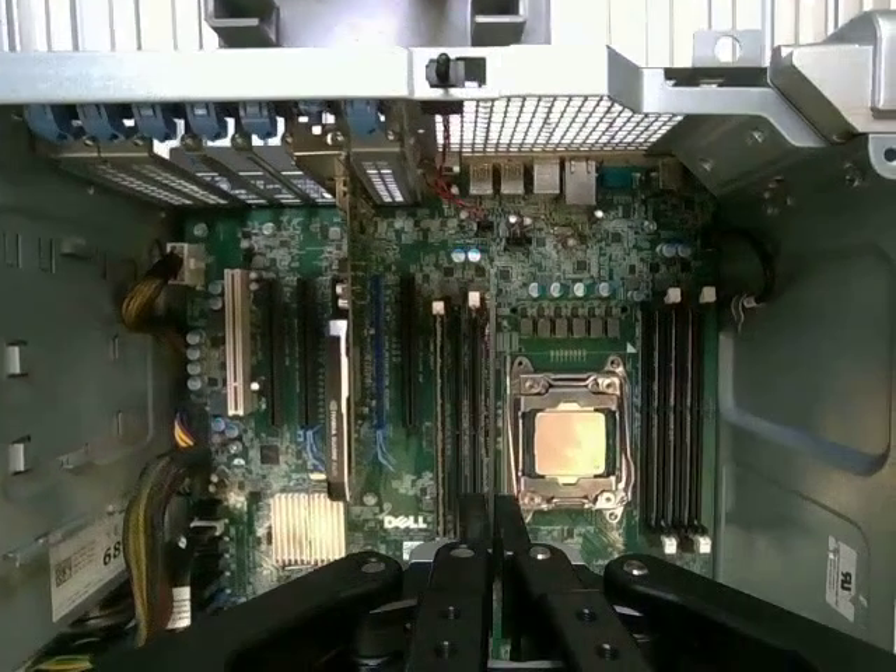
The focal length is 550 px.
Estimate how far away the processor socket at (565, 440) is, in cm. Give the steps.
Real size ≈ 7.1 cm
Edge pixels: (512, 441), (629, 439)
Size in pixels = sqrt((629 - 512)^2 + (441 - 439)^2) = 117 px
Distance from the camera = focal length * real size / size in pixels = 550 * 7.1 / 117 = 33.4 cm
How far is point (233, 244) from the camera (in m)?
0.332
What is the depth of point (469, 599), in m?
0.089
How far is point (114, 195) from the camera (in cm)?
27.5
